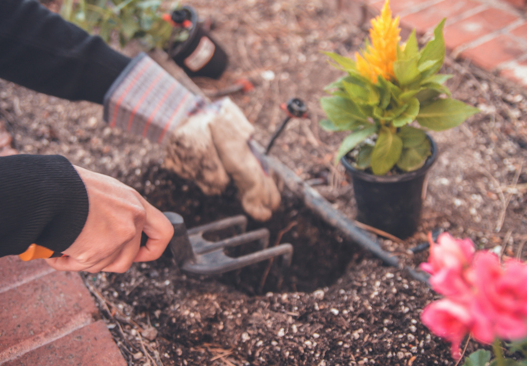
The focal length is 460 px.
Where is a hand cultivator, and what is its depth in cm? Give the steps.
Position in the image: (202, 248)
Endpoints: (21, 254), (291, 246)
Size in the image = sqrt((291 - 21)^2 + (254 - 246)^2) = 270 px
Actual size ≈ 28.3 cm
Depth = focal length * actual size / size in the image = 460 * 28.3 / 270 = 48.2 cm
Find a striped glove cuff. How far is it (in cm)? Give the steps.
Position in the image: (148, 100)
Endpoints: (106, 93), (200, 108)
Size in the image = sqrt((200 - 106)^2 + (108 - 93)^2) = 95 px
Actual size ≈ 10.5 cm
Depth = focal length * actual size / size in the image = 460 * 10.5 / 95 = 50.8 cm
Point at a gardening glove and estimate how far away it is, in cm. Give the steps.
Position in the image: (192, 134)
Endpoints: (119, 77), (279, 204)
Size in the image = sqrt((279 - 119)^2 + (204 - 77)^2) = 204 px
Actual size ≈ 23.0 cm
Depth = focal length * actual size / size in the image = 460 * 23.0 / 204 = 51.9 cm
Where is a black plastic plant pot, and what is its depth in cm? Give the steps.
Position in the image: (390, 197)
Endpoints: (356, 207), (425, 187)
Size in the image = sqrt((425 - 356)^2 + (207 - 187)^2) = 72 px
Actual size ≈ 7.9 cm
Depth = focal length * actual size / size in the image = 460 * 7.9 / 72 = 50.5 cm
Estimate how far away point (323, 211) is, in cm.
56.5
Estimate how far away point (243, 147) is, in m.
0.541
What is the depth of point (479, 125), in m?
0.685
